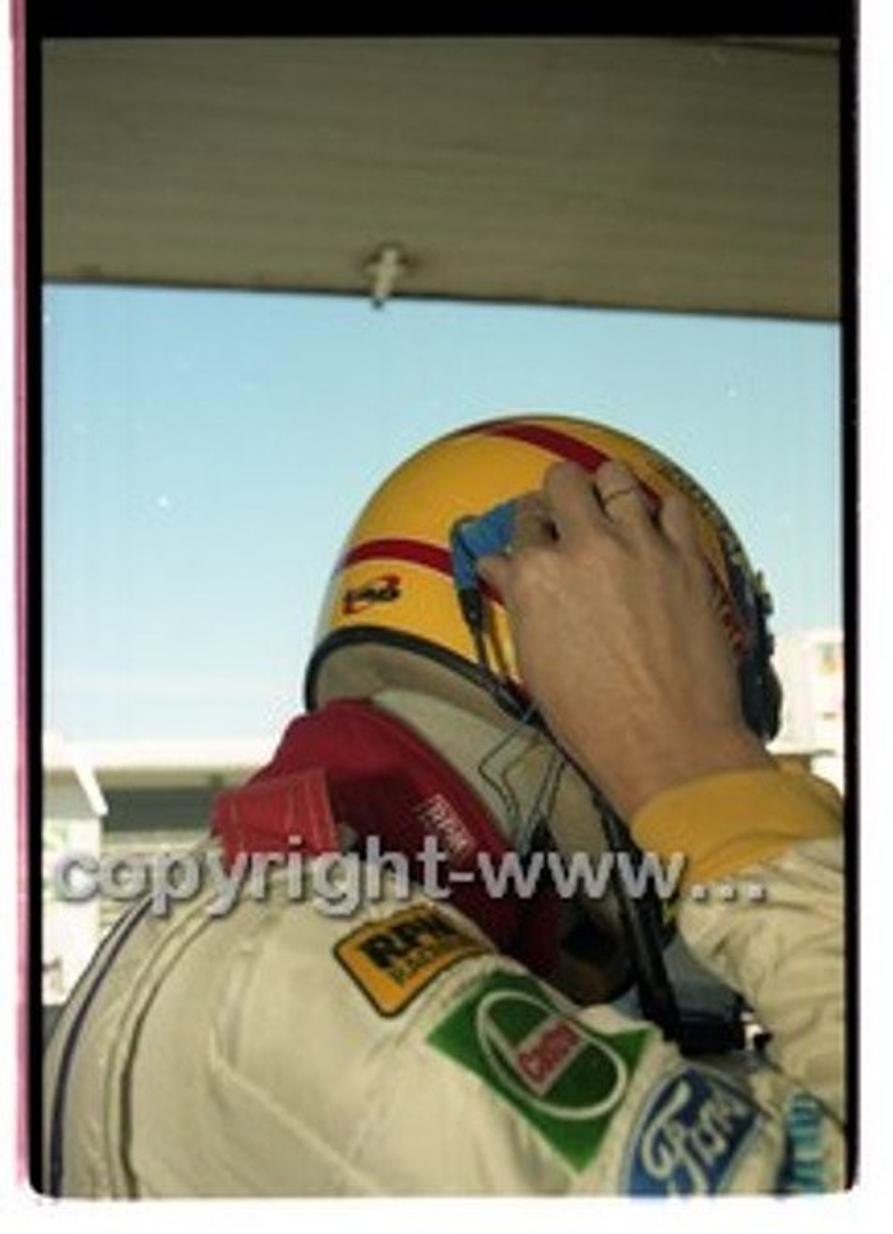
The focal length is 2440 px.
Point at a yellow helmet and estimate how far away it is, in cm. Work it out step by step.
Position in the image: (422, 566)
Endpoints: (328, 592), (740, 543)
Size in pixels = √((740 - 328)² + (592 - 543)²) = 415 px
Real size ≈ 32.1 cm
Depth = focal length · real size / size in pixels = 2440 · 32.1 / 415 = 188.7 cm
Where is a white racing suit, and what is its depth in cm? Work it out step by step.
Position in the image: (461, 1040)
Endpoints: (45, 1090), (843, 995)
Size in pixels = √((843 - 45)² + (1090 - 995)²) = 804 px
Real size ≈ 50.4 cm
Depth = focal length · real size / size in pixels = 2440 · 50.4 / 804 = 153.0 cm
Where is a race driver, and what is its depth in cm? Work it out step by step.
Position in the image: (476, 995)
Endpoints: (268, 1191), (729, 528)
Size in pixels = √((729 - 268)² + (1191 - 528)²) = 808 px
Real size ≈ 53.3 cm
Depth = focal length · real size / size in pixels = 2440 · 53.3 / 808 = 161.0 cm
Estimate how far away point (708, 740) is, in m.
1.669
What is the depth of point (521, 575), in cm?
176.0
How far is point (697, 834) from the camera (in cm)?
161.0
